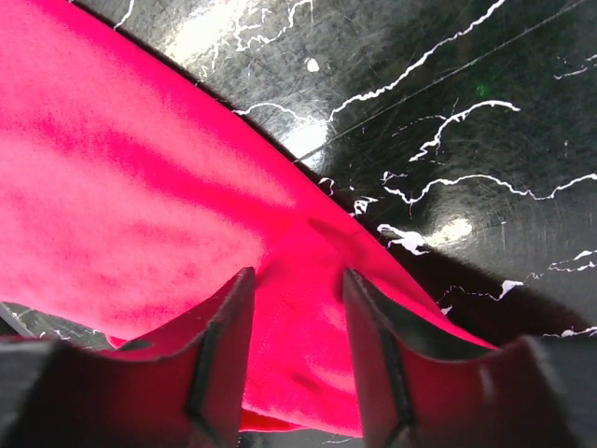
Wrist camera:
Is it the case that the cloth at (140, 187) is closer to the camera than the spot at pixel (180, 328)? Reply YES or NO.
NO

From the camera's viewpoint, is the spot at pixel (310, 360) closer in than the spot at pixel (276, 30)? Reply YES or NO.
NO

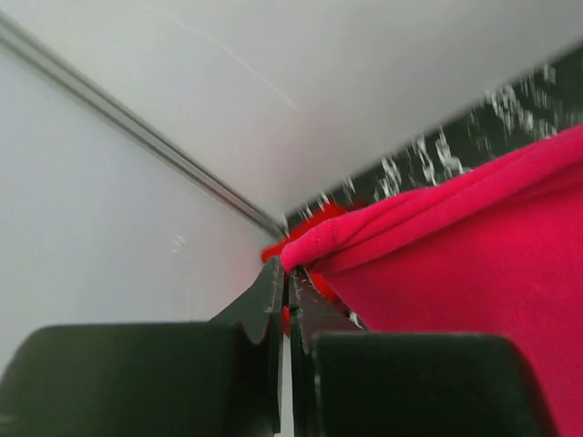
Is it the case that the spot at pixel (301, 165) is closer to the camera than the t-shirt at (474, 246)? Reply YES or NO.
NO

From the camera's viewpoint, is the spot at pixel (410, 19) closer in than the spot at pixel (107, 340)? Reply YES or NO.
NO

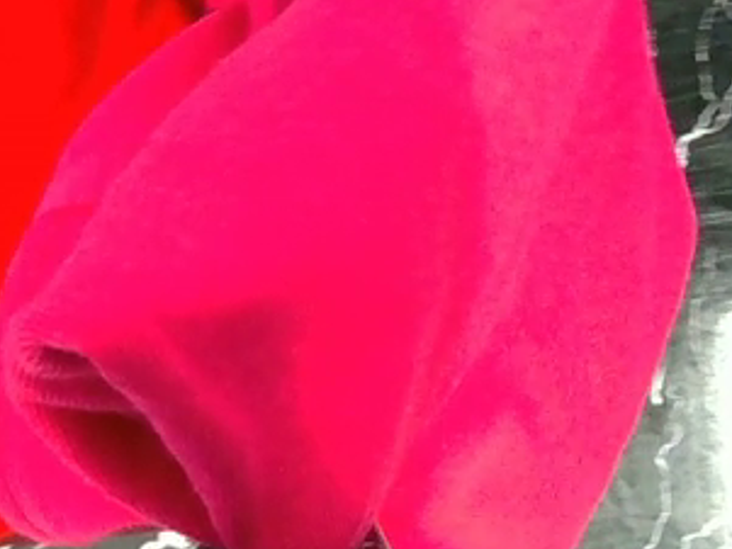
Is it the case that the spot at pixel (339, 205) is closer to the camera than the spot at pixel (8, 3)? Reply YES or NO.
YES

From the camera's viewpoint, is the spot at pixel (708, 423) closer in than the spot at pixel (363, 453)? Reply YES or NO.
NO

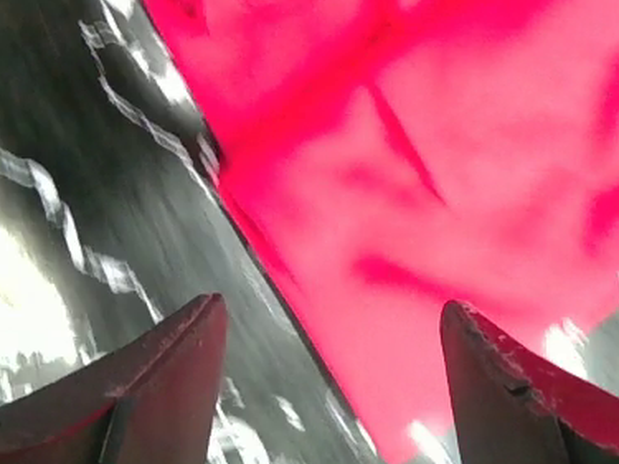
Is it the case that the spot at pixel (233, 170) is closer to the camera than the spot at pixel (22, 35)? Reply YES or NO.
NO

From the camera's viewpoint, is the spot at pixel (505, 430) closer in than the spot at pixel (406, 258)? Reply YES or NO.
YES

